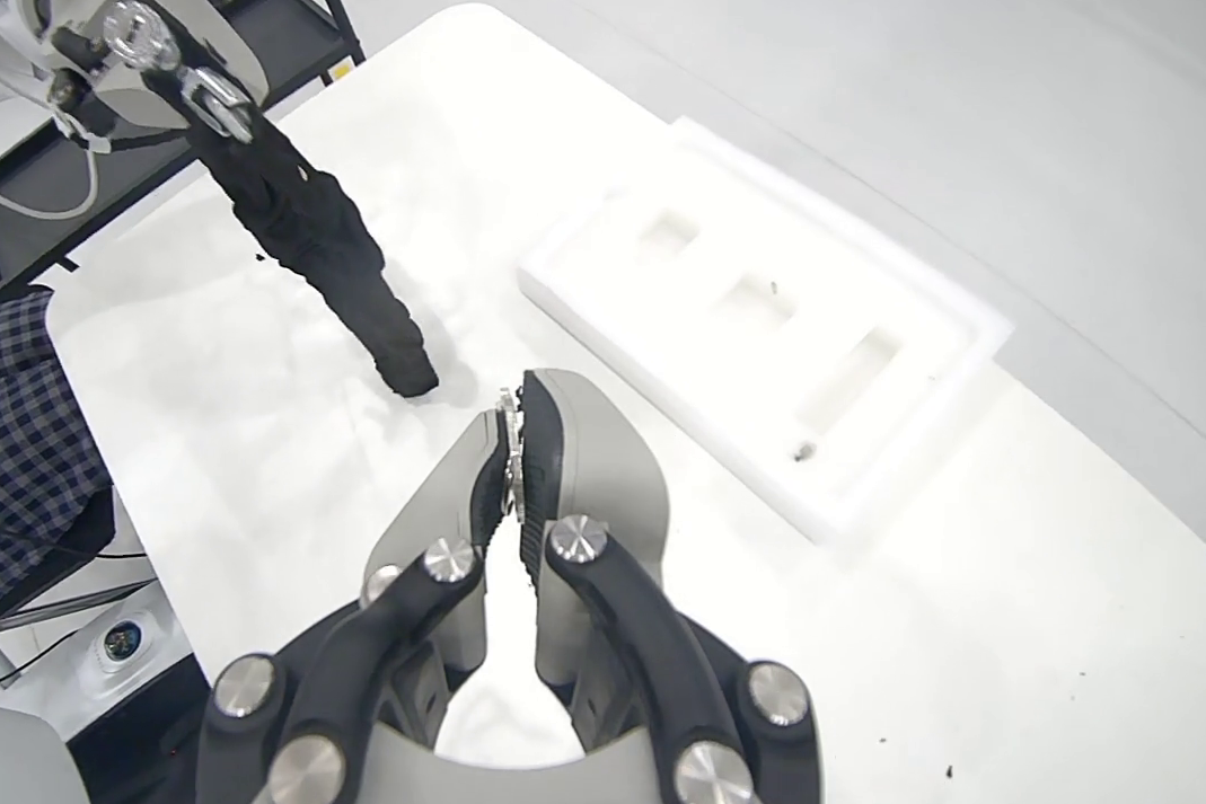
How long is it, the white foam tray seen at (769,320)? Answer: It comes to about 11.9 in.
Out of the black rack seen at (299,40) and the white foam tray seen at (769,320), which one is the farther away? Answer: The more distant is the black rack.
